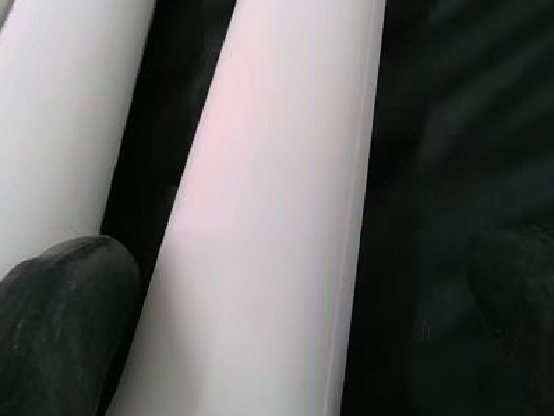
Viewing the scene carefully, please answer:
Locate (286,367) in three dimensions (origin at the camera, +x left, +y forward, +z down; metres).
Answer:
(-0.001, 0.087, 0.025)

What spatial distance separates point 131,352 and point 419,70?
0.084 meters

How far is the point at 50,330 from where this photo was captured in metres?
0.067

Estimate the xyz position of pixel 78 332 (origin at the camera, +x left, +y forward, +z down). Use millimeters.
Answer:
(26, 73, 16)

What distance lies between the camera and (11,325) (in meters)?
0.064

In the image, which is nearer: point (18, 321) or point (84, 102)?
point (18, 321)

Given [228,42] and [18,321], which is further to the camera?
[228,42]

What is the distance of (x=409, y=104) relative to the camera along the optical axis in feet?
0.401

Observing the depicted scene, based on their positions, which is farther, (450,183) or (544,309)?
(450,183)

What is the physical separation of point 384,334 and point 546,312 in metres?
0.040

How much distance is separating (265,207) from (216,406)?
0.035m

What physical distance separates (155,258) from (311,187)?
3.4 cm

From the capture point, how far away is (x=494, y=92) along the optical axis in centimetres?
12.0

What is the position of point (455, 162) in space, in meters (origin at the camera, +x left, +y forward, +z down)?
(-0.038, 0.123, -0.010)

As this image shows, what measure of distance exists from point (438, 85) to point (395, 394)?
6.4 centimetres

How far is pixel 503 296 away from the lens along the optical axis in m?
0.082

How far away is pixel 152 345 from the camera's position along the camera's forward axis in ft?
0.294

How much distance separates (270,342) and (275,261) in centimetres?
1.4

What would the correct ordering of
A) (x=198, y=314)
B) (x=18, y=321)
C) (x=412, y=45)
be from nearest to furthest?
1. (x=18, y=321)
2. (x=198, y=314)
3. (x=412, y=45)

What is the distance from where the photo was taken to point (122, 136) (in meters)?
0.122

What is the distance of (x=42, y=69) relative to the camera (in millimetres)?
113

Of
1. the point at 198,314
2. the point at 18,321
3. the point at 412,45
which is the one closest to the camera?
the point at 18,321

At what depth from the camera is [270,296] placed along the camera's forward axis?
0.093 metres
